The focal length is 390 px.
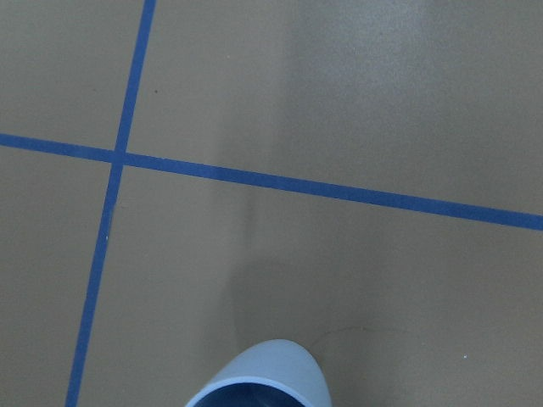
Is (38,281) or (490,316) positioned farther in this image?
(38,281)

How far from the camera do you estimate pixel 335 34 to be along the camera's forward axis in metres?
0.292

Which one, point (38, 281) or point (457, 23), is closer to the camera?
point (457, 23)

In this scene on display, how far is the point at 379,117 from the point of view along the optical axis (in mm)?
284

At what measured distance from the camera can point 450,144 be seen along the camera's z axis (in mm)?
275

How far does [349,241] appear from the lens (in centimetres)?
28.3

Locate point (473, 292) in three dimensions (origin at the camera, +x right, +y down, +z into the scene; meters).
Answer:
(0.138, 0.062, 0.269)

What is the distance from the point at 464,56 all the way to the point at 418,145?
0.232ft

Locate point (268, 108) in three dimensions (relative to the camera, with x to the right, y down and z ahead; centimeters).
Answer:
(-0.2, -7.1, 29.7)

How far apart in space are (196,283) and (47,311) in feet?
0.422

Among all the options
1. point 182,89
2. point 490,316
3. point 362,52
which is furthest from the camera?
point 182,89

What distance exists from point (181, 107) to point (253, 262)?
5.25 inches

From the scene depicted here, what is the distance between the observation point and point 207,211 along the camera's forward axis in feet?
0.985

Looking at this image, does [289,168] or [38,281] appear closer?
[289,168]

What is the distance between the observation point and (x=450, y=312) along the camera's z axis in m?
0.270

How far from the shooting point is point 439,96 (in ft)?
0.913

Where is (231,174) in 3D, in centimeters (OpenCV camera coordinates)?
(-3.1, -2.1, 29.8)

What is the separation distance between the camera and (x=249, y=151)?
29.7 centimetres

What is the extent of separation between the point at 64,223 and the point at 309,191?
200 millimetres

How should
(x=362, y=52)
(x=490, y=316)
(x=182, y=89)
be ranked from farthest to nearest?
(x=182, y=89) → (x=362, y=52) → (x=490, y=316)

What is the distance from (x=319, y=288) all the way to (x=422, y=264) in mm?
74

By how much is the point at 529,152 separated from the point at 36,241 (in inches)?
14.97

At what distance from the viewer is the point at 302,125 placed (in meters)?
0.292
